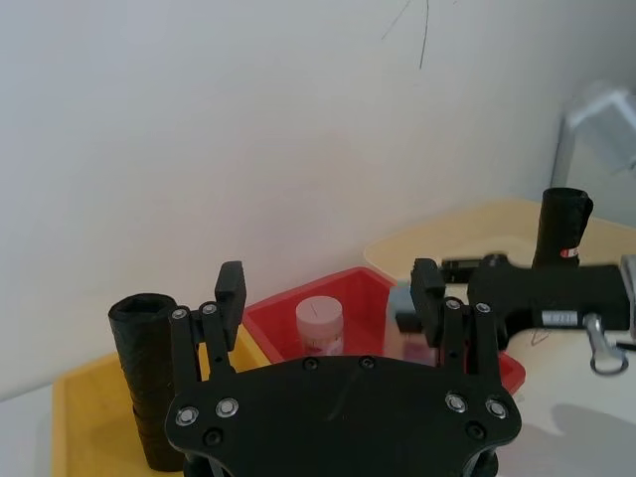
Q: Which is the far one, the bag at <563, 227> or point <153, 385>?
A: The bag at <563, 227> is the more distant one.
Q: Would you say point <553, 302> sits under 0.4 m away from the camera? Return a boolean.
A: true
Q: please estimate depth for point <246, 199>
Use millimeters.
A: Around 496 mm.
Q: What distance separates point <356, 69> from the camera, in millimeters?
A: 529 mm, roughly.
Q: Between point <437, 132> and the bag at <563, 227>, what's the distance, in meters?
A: It comes to 0.268 m.
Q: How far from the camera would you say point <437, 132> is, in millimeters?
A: 653 mm, roughly.
